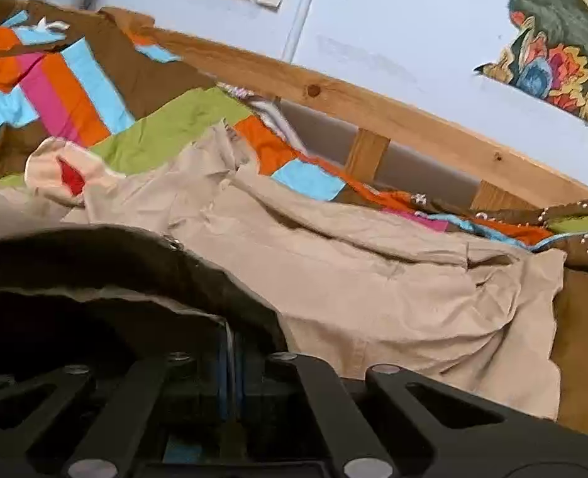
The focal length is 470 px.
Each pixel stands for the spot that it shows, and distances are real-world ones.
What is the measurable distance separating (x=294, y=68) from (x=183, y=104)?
7.33 inches

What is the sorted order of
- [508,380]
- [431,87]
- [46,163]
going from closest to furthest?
[508,380] < [46,163] < [431,87]

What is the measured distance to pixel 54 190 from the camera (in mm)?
453

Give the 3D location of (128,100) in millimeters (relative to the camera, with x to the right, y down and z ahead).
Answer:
(-215, -183, 573)

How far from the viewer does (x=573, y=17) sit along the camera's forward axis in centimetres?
54.6

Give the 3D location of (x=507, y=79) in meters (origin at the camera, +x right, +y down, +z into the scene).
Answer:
(0.320, -0.228, 0.615)

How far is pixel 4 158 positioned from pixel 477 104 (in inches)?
24.84

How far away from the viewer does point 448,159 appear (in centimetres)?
60.9

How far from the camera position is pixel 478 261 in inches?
18.14

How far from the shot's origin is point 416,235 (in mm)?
444

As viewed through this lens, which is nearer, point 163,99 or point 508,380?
point 508,380

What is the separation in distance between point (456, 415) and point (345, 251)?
33.4cm

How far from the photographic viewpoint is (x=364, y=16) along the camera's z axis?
2.255ft

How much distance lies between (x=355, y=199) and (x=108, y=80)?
0.366 meters

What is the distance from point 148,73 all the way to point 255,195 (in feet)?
0.943

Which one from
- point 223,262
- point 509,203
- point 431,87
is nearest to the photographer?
point 223,262

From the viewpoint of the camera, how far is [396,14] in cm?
66.5

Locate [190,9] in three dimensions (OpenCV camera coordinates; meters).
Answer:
(-0.190, -0.441, 0.811)

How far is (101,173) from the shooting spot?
512 mm

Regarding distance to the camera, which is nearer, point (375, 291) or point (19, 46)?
point (375, 291)

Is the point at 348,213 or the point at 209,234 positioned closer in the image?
the point at 209,234

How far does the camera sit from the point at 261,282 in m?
0.349

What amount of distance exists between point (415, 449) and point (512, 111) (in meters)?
0.668
